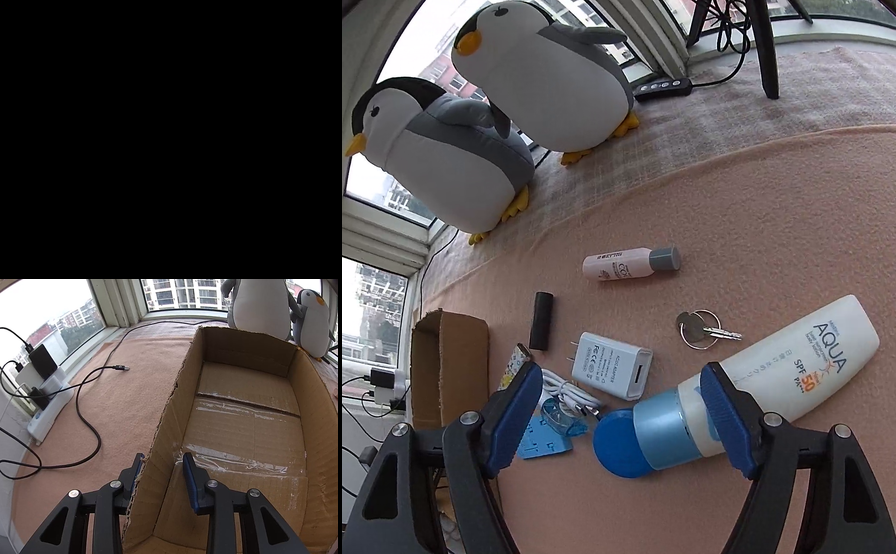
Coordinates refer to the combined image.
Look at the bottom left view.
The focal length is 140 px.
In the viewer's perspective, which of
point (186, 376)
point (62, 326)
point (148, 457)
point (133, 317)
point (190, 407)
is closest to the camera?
point (148, 457)

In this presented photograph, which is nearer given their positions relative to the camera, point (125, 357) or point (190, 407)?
point (190, 407)

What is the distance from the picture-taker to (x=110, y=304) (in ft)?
1.077

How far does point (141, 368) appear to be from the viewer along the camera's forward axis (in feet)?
0.776

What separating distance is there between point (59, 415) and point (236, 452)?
282 millimetres

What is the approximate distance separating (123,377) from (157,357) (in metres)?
0.075

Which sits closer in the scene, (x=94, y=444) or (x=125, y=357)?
(x=94, y=444)

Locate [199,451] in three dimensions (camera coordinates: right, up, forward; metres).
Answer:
(0.029, -0.034, 0.134)

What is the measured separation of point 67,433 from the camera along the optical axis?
0.577 ft

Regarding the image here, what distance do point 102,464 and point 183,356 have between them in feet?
0.696

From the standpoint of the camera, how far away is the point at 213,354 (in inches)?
7.92

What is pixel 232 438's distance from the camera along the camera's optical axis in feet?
0.449

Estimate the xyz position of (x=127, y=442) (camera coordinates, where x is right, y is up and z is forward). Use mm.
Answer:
(-47, -29, 156)

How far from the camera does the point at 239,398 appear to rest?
16.3cm

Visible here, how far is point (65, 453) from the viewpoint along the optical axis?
156mm

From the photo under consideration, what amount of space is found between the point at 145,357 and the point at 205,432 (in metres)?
0.193

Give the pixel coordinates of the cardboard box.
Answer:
(248, 414)

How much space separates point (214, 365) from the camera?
0.206m
